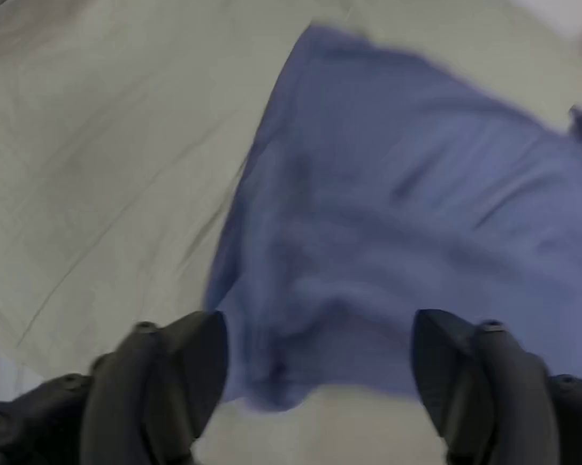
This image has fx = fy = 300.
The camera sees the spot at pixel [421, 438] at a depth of 16.7 centimeters.
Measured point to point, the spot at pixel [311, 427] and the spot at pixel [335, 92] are 25.9 centimeters apart.
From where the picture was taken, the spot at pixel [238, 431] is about 15.5 centimeters away.
